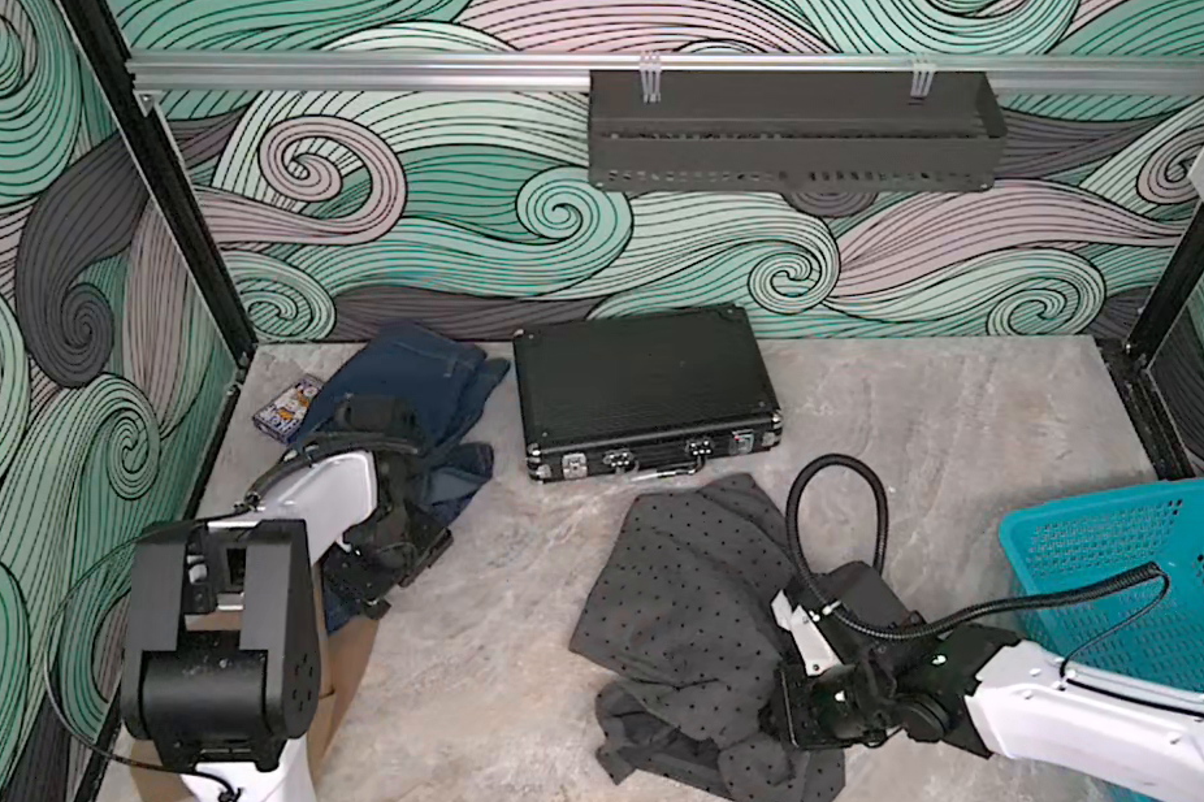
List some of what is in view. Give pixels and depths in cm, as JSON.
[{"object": "black hard case", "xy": [639, 389], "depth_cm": 112.9}]
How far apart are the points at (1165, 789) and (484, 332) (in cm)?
94.8
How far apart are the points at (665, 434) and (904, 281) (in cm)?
40.0
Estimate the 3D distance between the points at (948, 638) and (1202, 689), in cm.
17.0
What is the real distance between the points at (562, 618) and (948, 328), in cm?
65.5
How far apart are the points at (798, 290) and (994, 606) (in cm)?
62.4
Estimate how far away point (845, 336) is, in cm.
126.9
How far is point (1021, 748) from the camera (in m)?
0.60
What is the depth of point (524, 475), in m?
1.09
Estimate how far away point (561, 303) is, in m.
1.22
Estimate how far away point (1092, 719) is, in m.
0.54
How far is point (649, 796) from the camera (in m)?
0.87
